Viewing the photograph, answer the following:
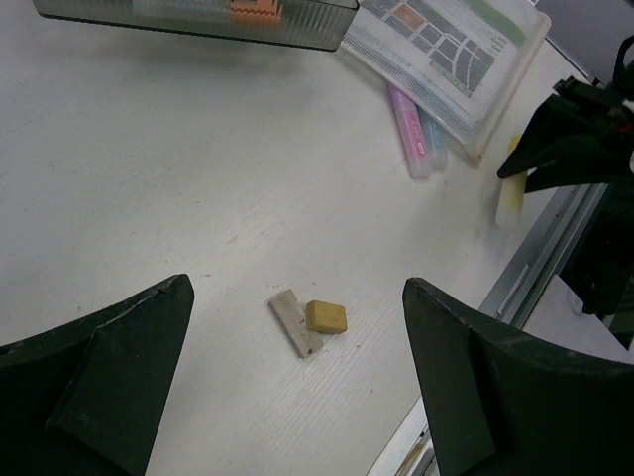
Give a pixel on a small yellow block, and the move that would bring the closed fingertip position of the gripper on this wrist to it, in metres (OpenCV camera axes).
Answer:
(324, 317), offset (0.017, 0.044, 0.161)

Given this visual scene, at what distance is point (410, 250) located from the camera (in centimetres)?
37.7

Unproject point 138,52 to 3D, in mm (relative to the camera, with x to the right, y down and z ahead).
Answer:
(-160, -177, 359)

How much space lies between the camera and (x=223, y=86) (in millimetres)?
373

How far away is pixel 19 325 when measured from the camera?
267 millimetres

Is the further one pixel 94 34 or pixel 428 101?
pixel 428 101

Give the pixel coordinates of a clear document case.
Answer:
(455, 51)

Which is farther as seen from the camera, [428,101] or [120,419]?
[428,101]

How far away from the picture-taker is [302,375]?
31.2 centimetres

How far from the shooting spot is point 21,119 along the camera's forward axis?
0.309m

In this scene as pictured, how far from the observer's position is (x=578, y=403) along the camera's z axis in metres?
0.054

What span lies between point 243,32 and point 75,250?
8.65 inches

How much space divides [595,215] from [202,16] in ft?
1.580

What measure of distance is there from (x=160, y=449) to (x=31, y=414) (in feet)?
0.786

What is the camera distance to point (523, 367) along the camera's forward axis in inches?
2.65

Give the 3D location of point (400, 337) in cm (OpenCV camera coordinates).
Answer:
(8.1, 8.5, 34.6)

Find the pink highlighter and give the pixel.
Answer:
(408, 127)

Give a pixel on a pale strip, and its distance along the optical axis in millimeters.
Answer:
(293, 321), 312 millimeters

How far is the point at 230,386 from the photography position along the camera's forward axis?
0.965 feet

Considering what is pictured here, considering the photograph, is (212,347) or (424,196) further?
(424,196)

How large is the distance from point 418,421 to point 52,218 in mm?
337

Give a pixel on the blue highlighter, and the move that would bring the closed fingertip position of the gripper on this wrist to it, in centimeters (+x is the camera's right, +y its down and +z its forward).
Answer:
[429, 139], offset (13.5, -12.7, 26.9)
